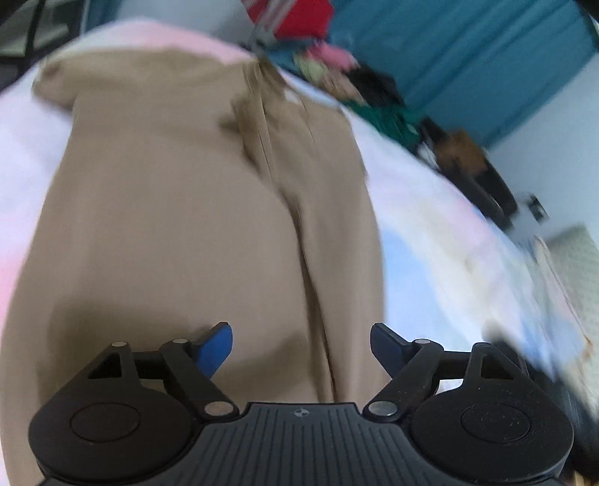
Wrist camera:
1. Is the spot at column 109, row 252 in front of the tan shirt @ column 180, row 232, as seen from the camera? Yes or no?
Yes.
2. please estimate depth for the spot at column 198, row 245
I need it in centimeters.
Approx. 20.5 cm.
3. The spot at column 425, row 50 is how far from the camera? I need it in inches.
Approx. 44.8 in.
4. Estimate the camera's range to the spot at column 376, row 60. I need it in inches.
Approx. 48.6 in.
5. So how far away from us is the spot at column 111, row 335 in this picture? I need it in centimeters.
Approx. 14.3 cm.
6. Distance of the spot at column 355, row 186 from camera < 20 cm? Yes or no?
No.
